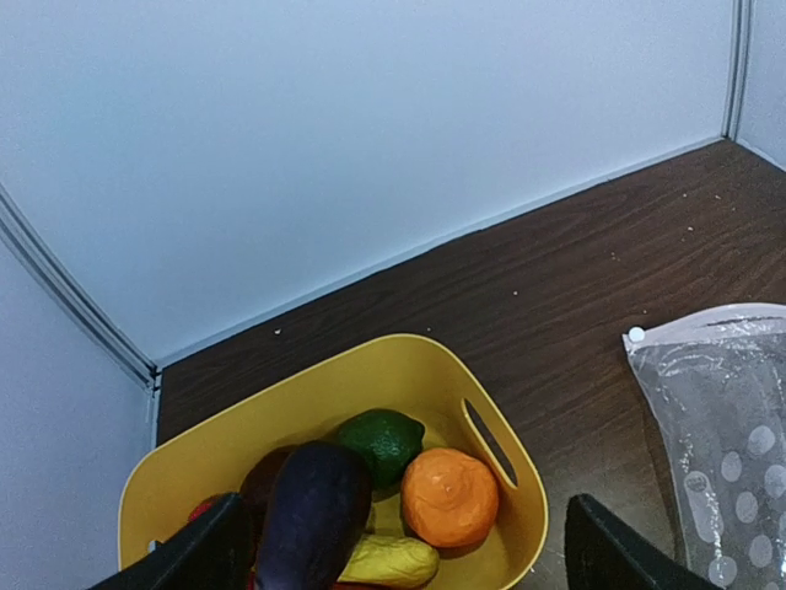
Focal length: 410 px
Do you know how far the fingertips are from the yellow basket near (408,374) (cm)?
roughly 25 cm
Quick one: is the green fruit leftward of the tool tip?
Yes.
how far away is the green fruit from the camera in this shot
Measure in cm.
That's 32 cm.
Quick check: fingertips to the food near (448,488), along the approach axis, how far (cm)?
Approximately 14 cm.
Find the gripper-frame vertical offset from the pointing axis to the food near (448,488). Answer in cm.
Go 15 cm down.
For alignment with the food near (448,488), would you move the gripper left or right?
Right!
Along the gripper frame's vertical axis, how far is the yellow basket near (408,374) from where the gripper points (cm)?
It's 10 cm down.
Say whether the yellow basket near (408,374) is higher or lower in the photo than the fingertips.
The yellow basket near (408,374) is higher in the photo.
